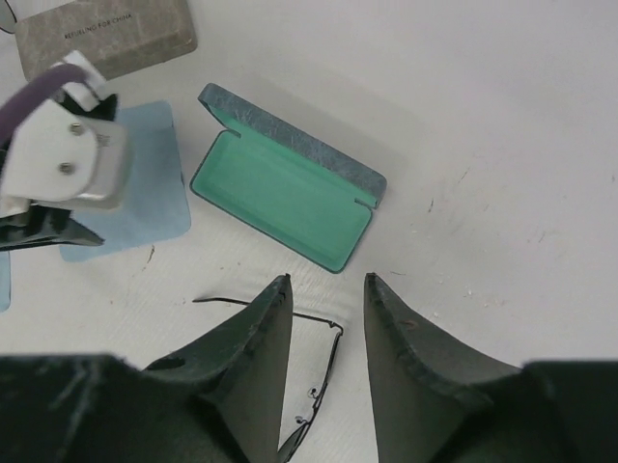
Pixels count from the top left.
Q: How far must the end effector move forward until its tips are level with the beige case @ (104, 39)? Answer in inches. Return JSON.
A: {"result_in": 11.8}
Q: What's the lateral misalignment of the beige case @ (104, 39) relative to the jaws? Answer in inches. Return JSON. Positive means left.
A: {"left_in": 8.2}
